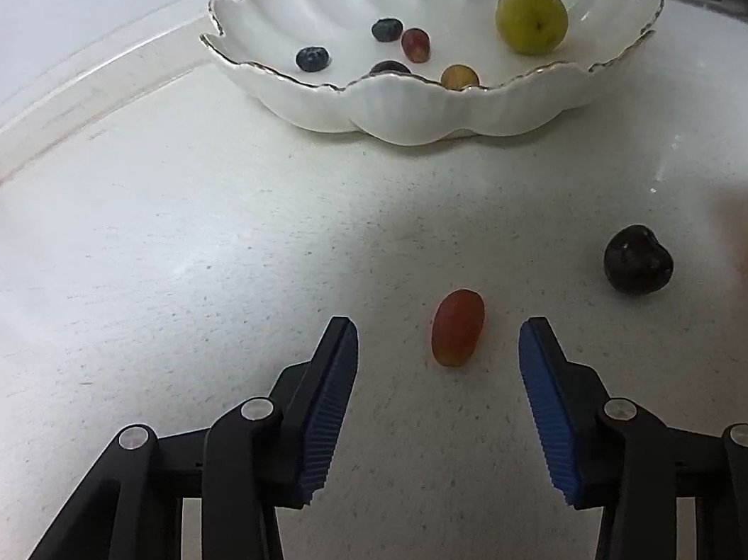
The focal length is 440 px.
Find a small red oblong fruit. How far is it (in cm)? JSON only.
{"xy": [460, 318], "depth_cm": 15.3}
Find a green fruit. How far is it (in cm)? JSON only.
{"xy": [531, 18], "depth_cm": 25.2}
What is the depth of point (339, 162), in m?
0.228
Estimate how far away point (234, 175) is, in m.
0.226
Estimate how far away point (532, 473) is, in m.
0.125
